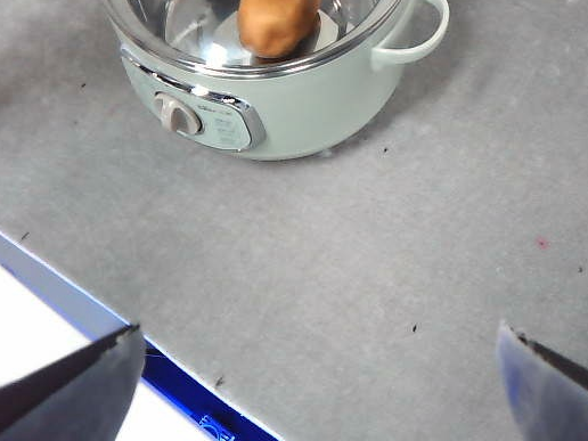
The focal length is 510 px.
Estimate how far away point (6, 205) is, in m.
0.463
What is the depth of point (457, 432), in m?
0.396
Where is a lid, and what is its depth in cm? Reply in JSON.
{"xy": [177, 11], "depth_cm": 46.3}
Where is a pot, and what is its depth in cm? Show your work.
Location: (247, 106)
Endpoints: (123, 63), (407, 63)
Apparent span = 407 − 123 = 284 px
Real span ≈ 21.4 cm
Depth = focal length × real span ÷ apparent span = 510 × 21.4 ÷ 284 = 38.4 cm
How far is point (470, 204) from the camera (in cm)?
45.5
